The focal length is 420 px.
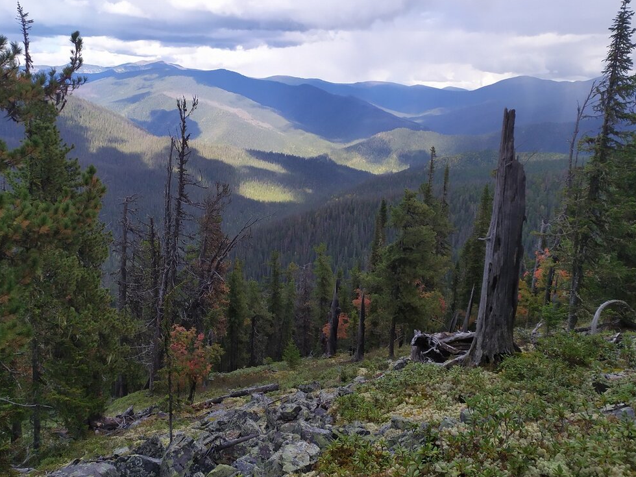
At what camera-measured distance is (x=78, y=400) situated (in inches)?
561

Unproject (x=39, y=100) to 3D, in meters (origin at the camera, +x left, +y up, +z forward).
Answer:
(6.09, 3.01, 8.87)

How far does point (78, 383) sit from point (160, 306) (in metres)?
5.03

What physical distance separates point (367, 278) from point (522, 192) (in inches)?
611

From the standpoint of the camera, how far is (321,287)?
53842mm

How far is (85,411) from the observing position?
14.9 metres

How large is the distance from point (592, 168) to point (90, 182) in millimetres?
19113

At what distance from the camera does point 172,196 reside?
1846 cm

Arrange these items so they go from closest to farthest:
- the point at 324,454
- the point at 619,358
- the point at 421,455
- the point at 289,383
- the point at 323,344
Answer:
the point at 421,455 < the point at 324,454 < the point at 619,358 < the point at 289,383 < the point at 323,344

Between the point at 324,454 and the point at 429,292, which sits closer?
the point at 324,454

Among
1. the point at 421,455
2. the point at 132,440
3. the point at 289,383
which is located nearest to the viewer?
the point at 421,455

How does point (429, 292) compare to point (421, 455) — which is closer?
point (421, 455)

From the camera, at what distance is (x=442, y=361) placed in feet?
44.2

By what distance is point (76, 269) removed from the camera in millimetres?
14449

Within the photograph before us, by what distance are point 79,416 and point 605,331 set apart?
18305mm

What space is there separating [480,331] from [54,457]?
1312cm

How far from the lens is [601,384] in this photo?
7.31 m

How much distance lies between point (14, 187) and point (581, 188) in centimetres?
2190

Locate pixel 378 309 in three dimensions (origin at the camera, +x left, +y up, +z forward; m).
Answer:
(-4.27, -4.99, 29.96)

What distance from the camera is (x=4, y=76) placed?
26.2ft

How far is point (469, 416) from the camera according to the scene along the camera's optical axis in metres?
6.28

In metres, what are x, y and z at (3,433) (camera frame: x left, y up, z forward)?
(9.13, -5.65, 12.00)

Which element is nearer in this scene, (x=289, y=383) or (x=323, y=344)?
(x=289, y=383)
